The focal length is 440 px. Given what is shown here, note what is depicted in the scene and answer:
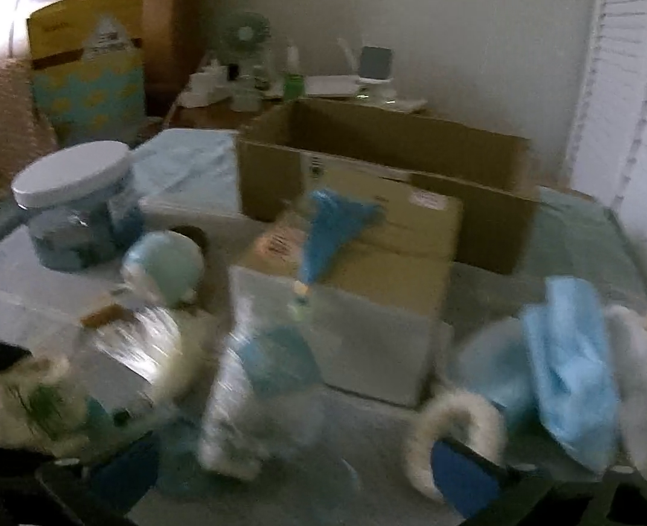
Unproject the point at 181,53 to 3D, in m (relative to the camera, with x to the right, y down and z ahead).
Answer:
(-0.301, -0.476, 0.893)

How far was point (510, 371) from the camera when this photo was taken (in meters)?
0.191

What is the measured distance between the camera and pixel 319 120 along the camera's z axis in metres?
0.428

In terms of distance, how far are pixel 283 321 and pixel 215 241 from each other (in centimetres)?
16.9

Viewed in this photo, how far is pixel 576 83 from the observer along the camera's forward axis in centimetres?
82.3

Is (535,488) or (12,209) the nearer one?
(535,488)

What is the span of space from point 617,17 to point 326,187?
2.323ft

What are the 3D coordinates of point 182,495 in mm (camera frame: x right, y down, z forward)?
(-59, 96, 163)

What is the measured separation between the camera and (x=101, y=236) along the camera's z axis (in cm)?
30.4

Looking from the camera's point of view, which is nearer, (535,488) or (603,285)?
(535,488)

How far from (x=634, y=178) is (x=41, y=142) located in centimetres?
93.5

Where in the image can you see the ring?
(458,433)

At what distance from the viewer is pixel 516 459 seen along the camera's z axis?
0.182 m

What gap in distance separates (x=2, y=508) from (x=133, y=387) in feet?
0.549

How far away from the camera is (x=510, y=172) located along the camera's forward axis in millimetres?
390

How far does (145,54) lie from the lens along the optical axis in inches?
34.01

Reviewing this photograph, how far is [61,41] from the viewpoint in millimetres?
709

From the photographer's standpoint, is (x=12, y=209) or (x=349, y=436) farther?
(x=12, y=209)
